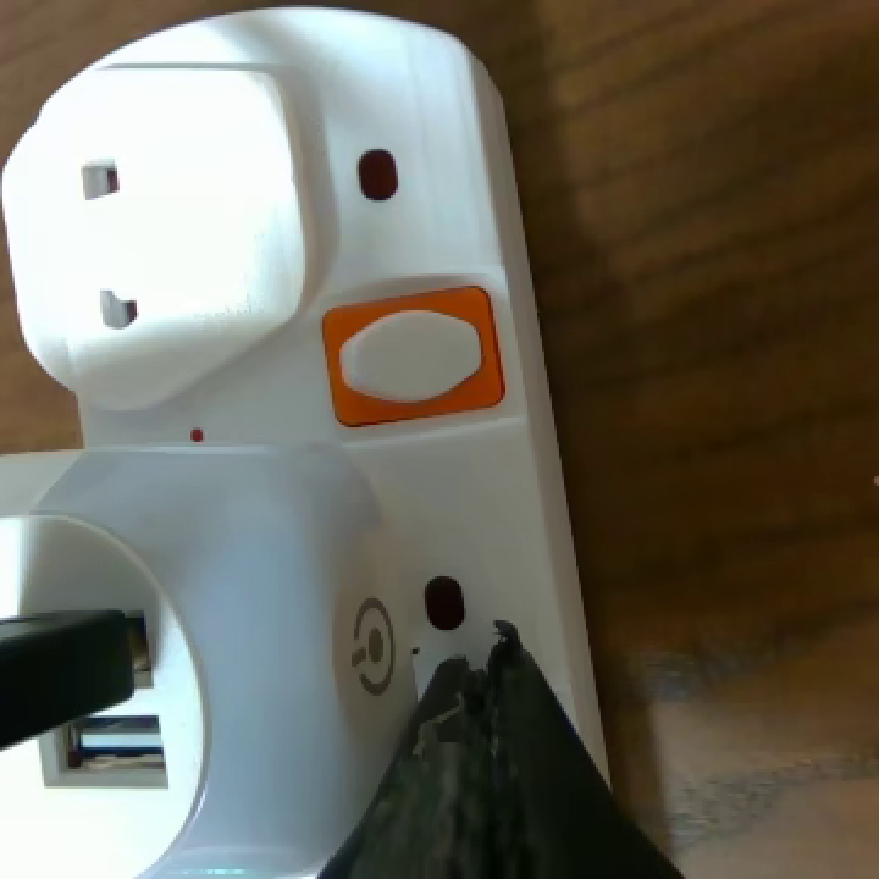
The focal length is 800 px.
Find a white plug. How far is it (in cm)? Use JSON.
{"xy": [167, 233], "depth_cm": 10.5}
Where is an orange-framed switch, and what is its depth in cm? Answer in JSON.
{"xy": [408, 360], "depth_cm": 10.1}
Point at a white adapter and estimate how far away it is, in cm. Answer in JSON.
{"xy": [42, 599], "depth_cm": 7.5}
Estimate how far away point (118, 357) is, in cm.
10.9
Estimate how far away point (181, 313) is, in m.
0.105
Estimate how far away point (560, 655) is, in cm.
10.1
